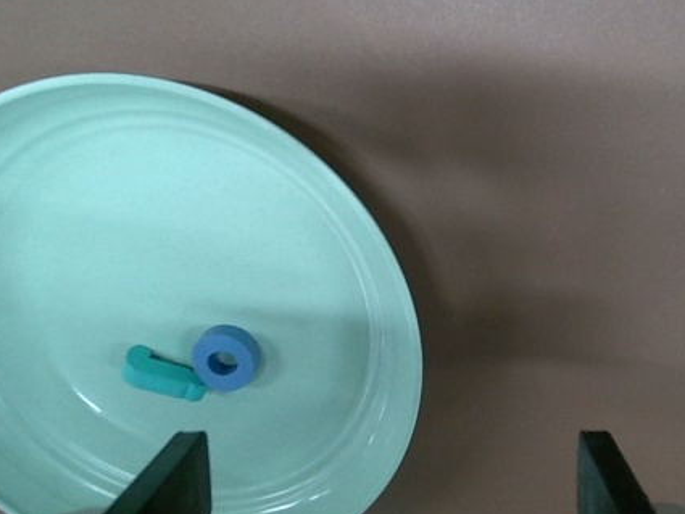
Input: Which way and how far, on each of its three axes, should the hand travel to reach the green plate at pixel (x=374, y=298)? In cm, please. No need to be exact.
Output: Shift 1 centimeter to the left, 2 centimeters up and 6 centimeters forward.
